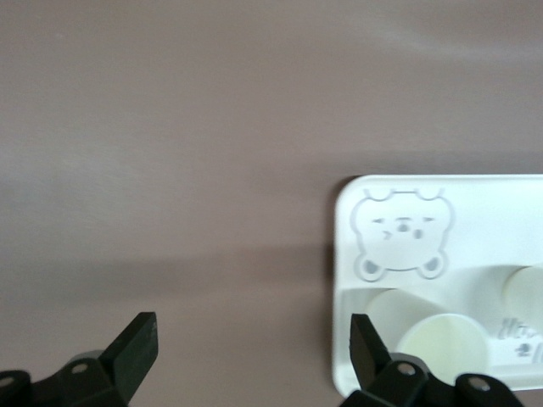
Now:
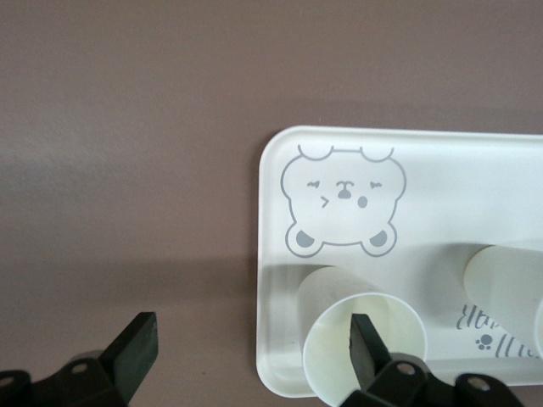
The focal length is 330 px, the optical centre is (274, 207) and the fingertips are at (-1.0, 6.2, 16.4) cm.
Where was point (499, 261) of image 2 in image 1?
[537, 281]
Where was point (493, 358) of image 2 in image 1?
[530, 364]
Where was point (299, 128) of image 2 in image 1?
[368, 177]
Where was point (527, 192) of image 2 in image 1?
out of view
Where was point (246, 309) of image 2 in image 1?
[322, 327]
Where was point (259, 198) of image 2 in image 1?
[334, 234]
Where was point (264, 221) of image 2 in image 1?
[338, 253]
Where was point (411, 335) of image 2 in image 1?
[472, 346]
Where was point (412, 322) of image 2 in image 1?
[474, 336]
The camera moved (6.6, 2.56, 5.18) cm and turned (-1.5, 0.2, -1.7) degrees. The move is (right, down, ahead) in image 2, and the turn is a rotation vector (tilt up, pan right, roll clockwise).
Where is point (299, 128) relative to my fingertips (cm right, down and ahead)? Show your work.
Match in image 1: (368, 177)
Lens distortion: small
Corrected for the turn = (368, 177) rotated by (1.5, -0.2, 1.7) degrees = (368, 171)
Shift in x = 368 − 299 = 69 px
Pixels from centre = 368 − 274 = 94 px
Depth = (focal length × move right − pixels from centre × move ahead) ÷ shift = (330 × 6.6 − 94 × 5.18) ÷ 69 = (2178 − 486.92) ÷ 69 = 1691.08 ÷ 69 = 24.5 cm
Right of the camera = (x − centre x) × depth ÷ focal length = (299 − 274) × 24.5 ÷ 330 = 1.9 cm
Down from the camera = (y − centre y) × depth ÷ focal length = (128 − 207) × 24.5 ÷ 330 = -5.9 cm
Offset = (right, down, depth) − fingertips = (1.9, -5.9, 24.5) − (-1.0, 6.2, 16.4) = (2.9, -12.1, 8.1) cm
If I closed now, would that point be between the fingertips? no
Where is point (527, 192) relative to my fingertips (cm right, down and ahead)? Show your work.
Match in image 1: out of view, so can't triangulate
Estimated depth ≈ 27.8 cm
Right of the camera ≈ 21.6 cm
Down from the camera ≈ -1.2 cm
Offset = (right, down, depth) − fingertips = (21.6, -1.2, 27.8) − (-1.0, 6.2, 16.4) = (22.6, -7.4, 11.4) cm
If I closed now, would that point be between the fingertips? no
